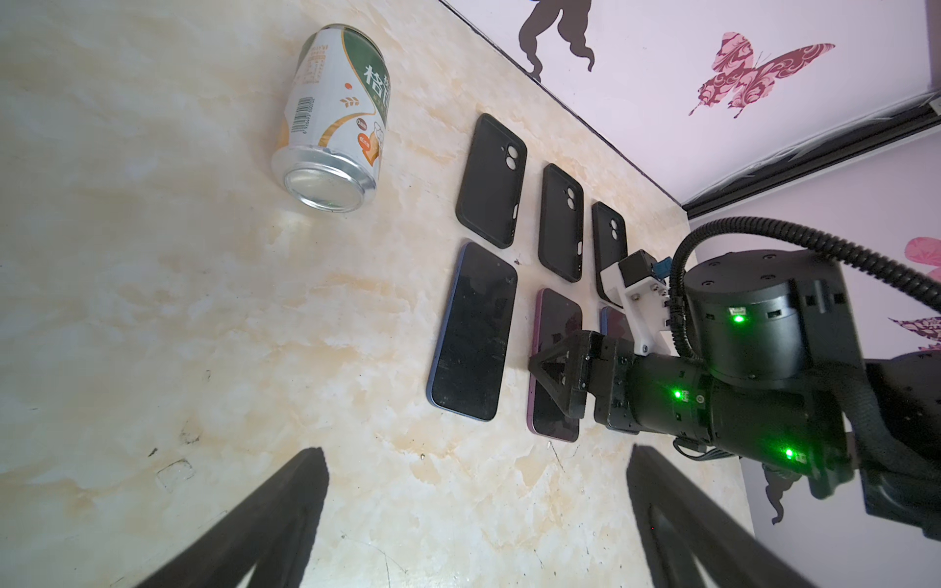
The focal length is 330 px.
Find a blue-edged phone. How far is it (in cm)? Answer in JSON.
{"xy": [465, 376], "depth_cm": 28.3}
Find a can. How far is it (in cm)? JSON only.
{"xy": [331, 137], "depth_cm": 19.9}
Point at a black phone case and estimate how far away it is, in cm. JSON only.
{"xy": [491, 186], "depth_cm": 37.1}
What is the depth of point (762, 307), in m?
0.172
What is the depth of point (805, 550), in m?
0.573
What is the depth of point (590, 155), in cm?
55.0
